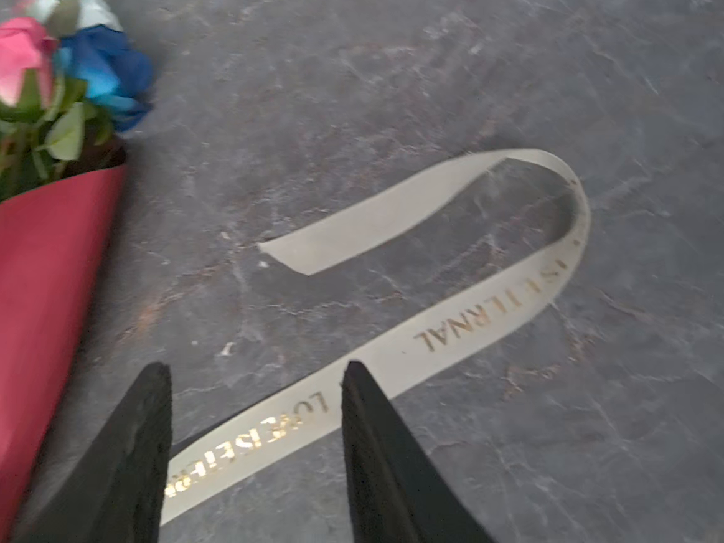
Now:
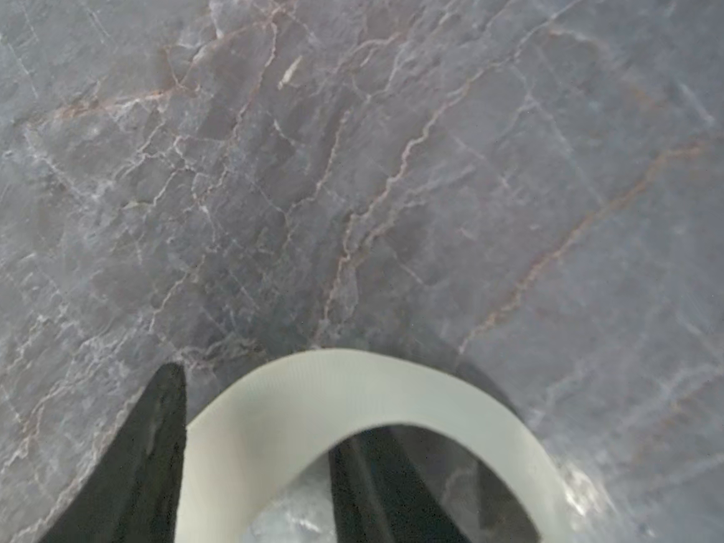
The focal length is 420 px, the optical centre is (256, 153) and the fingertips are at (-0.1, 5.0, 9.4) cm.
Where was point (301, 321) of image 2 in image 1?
[465, 141]
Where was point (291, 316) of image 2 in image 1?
[460, 139]
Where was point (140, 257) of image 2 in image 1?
[390, 108]
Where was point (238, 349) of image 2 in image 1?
[432, 149]
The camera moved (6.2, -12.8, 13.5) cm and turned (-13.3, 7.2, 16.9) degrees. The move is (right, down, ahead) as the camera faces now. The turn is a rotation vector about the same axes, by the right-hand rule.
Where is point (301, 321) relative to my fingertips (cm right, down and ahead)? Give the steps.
Match in image 1: (465, 141)
Lens distortion: small
Corrected for the turn = (465, 141) rotated by (13.3, -7.2, -16.9) degrees = (385, -8)
Parallax in y = -8 − 321 = -329 px
Pixels from centre = -8 − 153 = -161 px
Depth = (focal length × move down − pixels from centre × move ahead) / parallax = (420 × (-12.8) − (-161) × 13.5) / (-329) = (-5376 − (-2173.5)) / (-329) = -3202.5 / (-329) = 9.7 cm
Right of the camera ≈ 1.1 cm
Down from the camera ≈ 3.6 cm
Offset = (right, down, depth) − fingertips = (1.1, 3.6, 9.7) − (-0.1, 5.0, 9.4) = (1.2, -1.4, 0.3) cm
Between the fingers? maybe
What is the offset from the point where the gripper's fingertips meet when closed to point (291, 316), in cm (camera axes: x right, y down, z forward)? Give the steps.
Match in image 1: (460, 139)
Lens distortion: small
Corrected for the turn = (460, 139) rotated by (13.3, -7.2, -16.9) degrees = (380, -9)
Parallax in y = -9 − 316 = -325 px
Pixels from centre = -9 − 153 = -162 px
Depth = (focal length × move down − pixels from centre × move ahead) / parallax = (420 × (-12.8) − (-162) × 13.5) / (-325) = (-5376 − (-2187)) / (-325) = -3189 / (-325) = 9.8 cm
Right of the camera ≈ 0.8 cm
Down from the camera ≈ 3.6 cm
Offset = (right, down, depth) − fingertips = (0.8, 3.6, 9.8) − (-0.1, 5.0, 9.4) = (0.9, -1.4, 0.4) cm
Between the fingers? maybe
